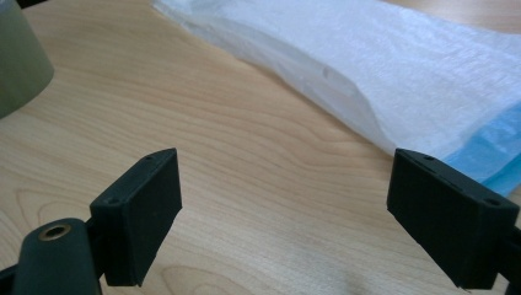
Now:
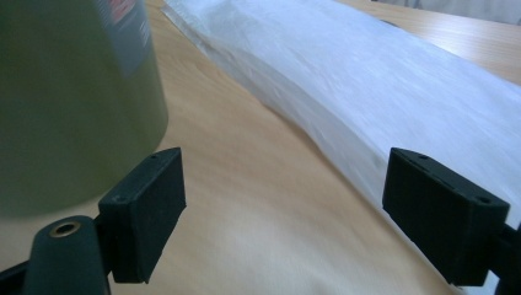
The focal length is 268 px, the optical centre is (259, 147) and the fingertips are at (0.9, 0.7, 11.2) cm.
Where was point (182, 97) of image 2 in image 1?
[167, 60]
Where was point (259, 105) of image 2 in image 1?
[234, 58]
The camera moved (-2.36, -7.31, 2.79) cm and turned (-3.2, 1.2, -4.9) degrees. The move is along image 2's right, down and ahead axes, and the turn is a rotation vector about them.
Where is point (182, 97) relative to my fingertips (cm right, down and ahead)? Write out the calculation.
Match in image 1: (167, 60)
Lens distortion: small
With the camera's turn undone = (167, 60) rotated by (3.2, -1.2, 4.9) degrees = (167, 34)
Parallax in y = 34 - 97 = -63 px
Pixels from centre = 34 - 147 = -113 px
Depth = (focal length × move down - pixels from centre × move ahead) / parallax = (268 × (-7.31) - (-113) × 2.79) / (-63) = (-1959.08 - (-315.27)) / (-63) = -1643.81 / (-63) = 26.1 cm
Right of the camera = (x - centre x) × depth / focal length = (182 - 259) × 26.1 / 268 = -7.5 cm
Down from the camera = (y - centre y) × depth / focal length = (97 - 147) × 26.1 / 268 = -4.9 cm
From the fingertips = (right, down, depth) - fingertips = (-7.5, -4.9, 26.1) - (0.9, 0.7, 11.2) = (-8.4, -5.6, 14.9) cm
Between the fingers? no
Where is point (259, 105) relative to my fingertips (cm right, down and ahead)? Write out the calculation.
Match in image 1: (234, 58)
Lens distortion: small
With the camera's turn undone = (234, 58) rotated by (3.2, -1.2, 4.9) degrees = (236, 39)
Parallax in y = 39 - 105 = -66 px
Pixels from centre = 39 - 147 = -108 px
Depth = (focal length × move down - pixels from centre × move ahead) / parallax = (268 × (-7.31) - (-108) × 2.79) / (-66) = (-1959.08 - (-301.32)) / (-66) = -1657.76 / (-66) = 25.1 cm
Right of the camera = (x - centre x) × depth / focal length = (259 - 259) × 25.1 / 268 = 0.0 cm
Down from the camera = (y - centre y) × depth / focal length = (105 - 147) × 25.1 / 268 = -3.9 cm
From the fingertips = (right, down, depth) - fingertips = (0.0, -3.9, 25.1) - (0.9, 0.7, 11.2) = (-0.9, -4.6, 13.9) cm
Between the fingers? no
